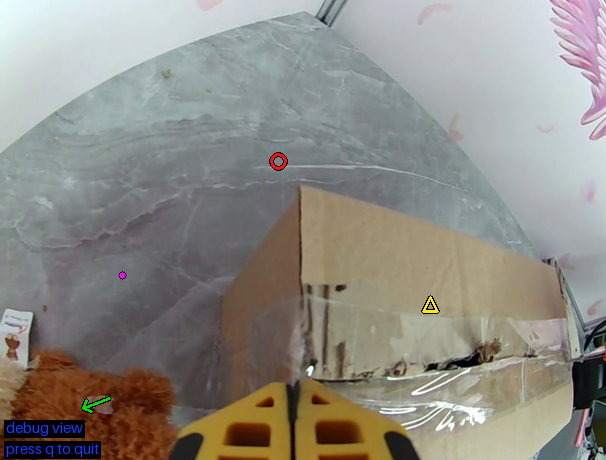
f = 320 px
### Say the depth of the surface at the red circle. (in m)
0.321

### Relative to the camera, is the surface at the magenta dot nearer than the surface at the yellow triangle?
No

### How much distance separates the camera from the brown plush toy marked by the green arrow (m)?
0.113

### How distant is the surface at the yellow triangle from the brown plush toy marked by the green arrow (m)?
0.172

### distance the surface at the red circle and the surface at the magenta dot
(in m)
0.188

